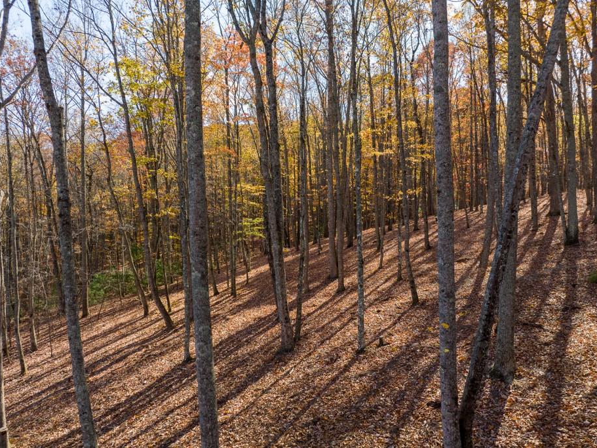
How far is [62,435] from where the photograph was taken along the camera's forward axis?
7064 millimetres

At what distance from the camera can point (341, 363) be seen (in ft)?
25.0

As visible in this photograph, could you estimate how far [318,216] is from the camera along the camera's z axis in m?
22.1

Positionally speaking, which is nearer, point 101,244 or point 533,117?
point 533,117

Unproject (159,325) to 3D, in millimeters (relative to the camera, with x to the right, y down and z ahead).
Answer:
(-5420, 3942, 13322)

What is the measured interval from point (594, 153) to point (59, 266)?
28530mm

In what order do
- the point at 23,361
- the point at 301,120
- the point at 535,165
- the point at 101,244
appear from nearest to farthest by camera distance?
the point at 301,120
the point at 23,361
the point at 535,165
the point at 101,244

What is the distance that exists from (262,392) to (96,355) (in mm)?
7391

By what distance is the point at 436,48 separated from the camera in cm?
382

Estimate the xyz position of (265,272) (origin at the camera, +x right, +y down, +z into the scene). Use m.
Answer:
(-1.87, 2.72, 19.07)

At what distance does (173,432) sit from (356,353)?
161 inches

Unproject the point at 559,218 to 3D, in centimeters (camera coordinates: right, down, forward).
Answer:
(1112, -22, 1431)

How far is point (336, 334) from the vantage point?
919 cm

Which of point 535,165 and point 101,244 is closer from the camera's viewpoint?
point 535,165

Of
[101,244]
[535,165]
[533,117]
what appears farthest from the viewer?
[101,244]

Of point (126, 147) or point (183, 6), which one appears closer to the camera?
point (183, 6)

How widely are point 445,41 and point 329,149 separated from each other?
964cm

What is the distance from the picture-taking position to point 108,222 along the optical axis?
24948 millimetres

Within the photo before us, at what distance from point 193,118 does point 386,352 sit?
20.6ft

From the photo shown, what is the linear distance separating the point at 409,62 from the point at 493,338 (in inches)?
466

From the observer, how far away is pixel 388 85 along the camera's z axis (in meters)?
14.2

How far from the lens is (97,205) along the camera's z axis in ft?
81.9

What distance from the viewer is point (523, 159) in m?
3.77
